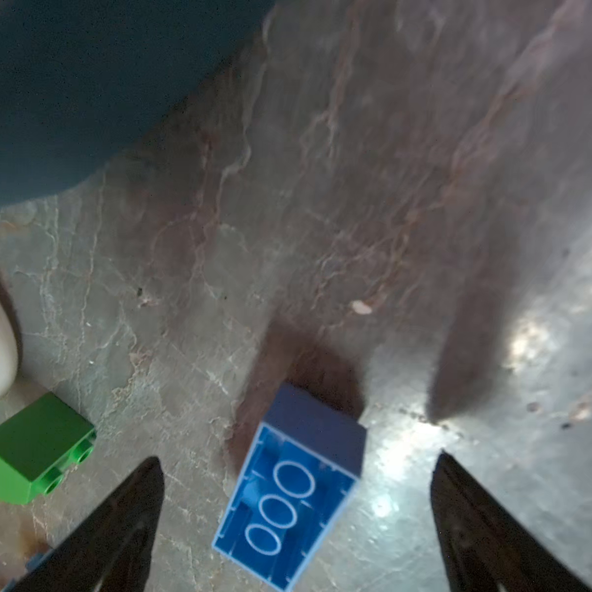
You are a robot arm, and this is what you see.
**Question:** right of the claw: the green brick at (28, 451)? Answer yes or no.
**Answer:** No.

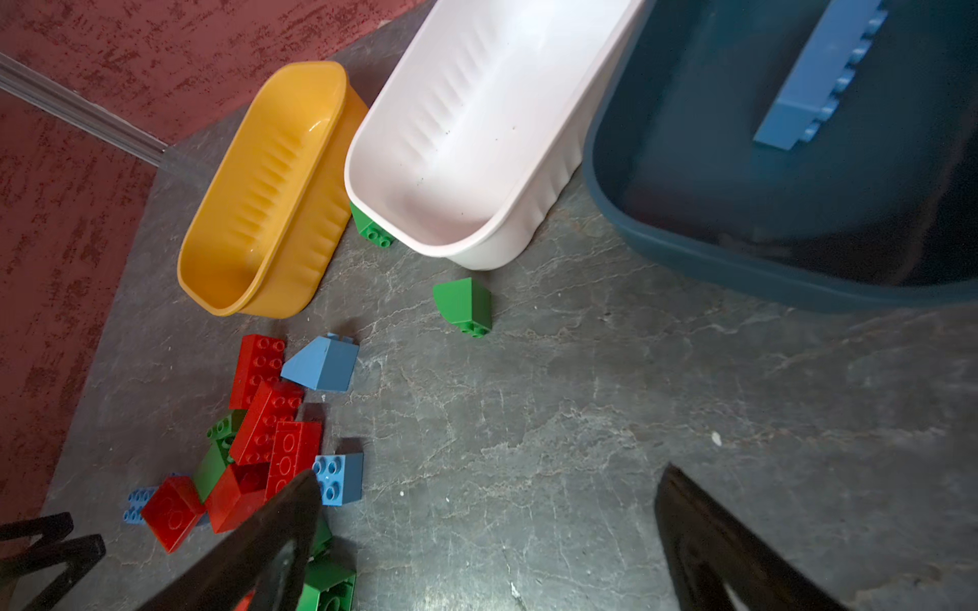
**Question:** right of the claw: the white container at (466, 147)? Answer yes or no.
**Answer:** No.

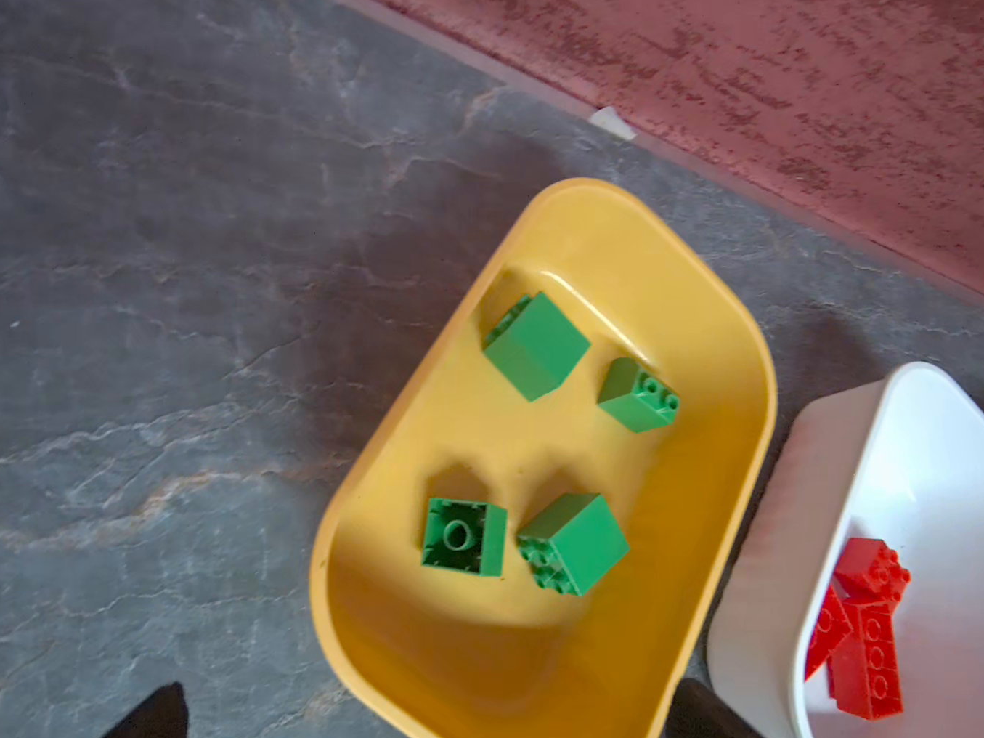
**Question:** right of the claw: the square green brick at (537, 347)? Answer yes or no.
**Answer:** Yes.

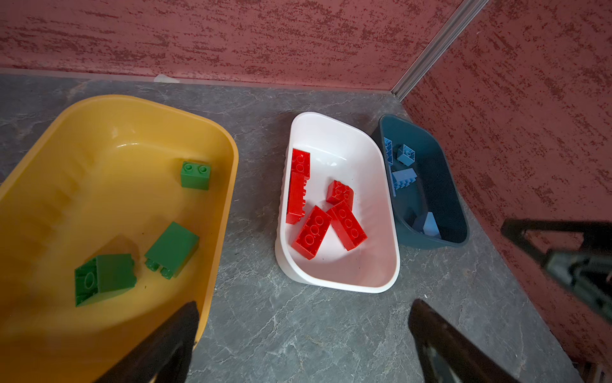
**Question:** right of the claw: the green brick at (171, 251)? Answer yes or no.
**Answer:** No.

